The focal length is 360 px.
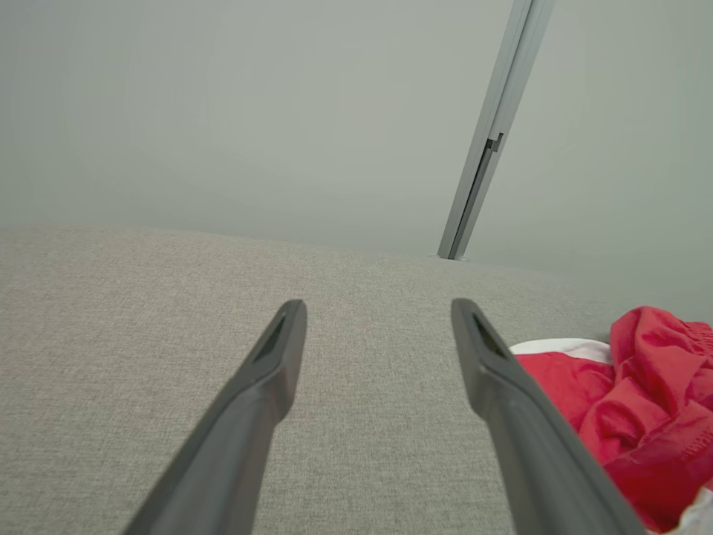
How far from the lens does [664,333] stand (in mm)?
268

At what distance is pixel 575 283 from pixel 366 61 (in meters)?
0.47

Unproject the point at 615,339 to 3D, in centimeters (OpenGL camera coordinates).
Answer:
(22.3, -6.2, -29.1)

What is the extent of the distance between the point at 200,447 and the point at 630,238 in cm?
100.1

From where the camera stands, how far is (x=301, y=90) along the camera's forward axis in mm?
605

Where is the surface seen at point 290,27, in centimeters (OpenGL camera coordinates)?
(-9.8, 36.0, -56.4)

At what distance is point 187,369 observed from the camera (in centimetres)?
23.4

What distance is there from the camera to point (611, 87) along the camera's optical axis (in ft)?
2.10

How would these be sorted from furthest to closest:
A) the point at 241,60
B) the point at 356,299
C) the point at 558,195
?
1. the point at 558,195
2. the point at 241,60
3. the point at 356,299

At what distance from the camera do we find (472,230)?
76.8 cm

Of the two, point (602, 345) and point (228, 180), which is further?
point (228, 180)

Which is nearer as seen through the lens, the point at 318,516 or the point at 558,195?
the point at 318,516

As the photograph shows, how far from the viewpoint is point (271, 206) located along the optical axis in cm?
69.5

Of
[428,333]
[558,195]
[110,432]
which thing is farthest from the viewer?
[558,195]

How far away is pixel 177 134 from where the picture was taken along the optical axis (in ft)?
2.04

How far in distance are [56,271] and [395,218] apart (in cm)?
53.7

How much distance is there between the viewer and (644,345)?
0.25m

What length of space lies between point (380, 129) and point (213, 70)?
10.83 inches

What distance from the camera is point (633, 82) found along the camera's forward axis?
0.64 m

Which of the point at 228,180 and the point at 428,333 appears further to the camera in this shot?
the point at 228,180

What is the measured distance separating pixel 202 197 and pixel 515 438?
700 mm

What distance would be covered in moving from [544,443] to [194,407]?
203 millimetres

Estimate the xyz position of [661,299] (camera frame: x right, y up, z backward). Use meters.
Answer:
(0.417, -0.044, -0.457)
